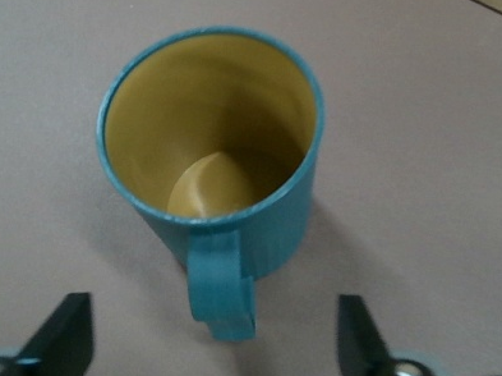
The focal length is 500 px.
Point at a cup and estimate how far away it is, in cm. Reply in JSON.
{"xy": [215, 150], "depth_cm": 27.1}
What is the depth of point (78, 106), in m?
0.305
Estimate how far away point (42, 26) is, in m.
0.343
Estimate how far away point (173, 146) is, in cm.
24.8
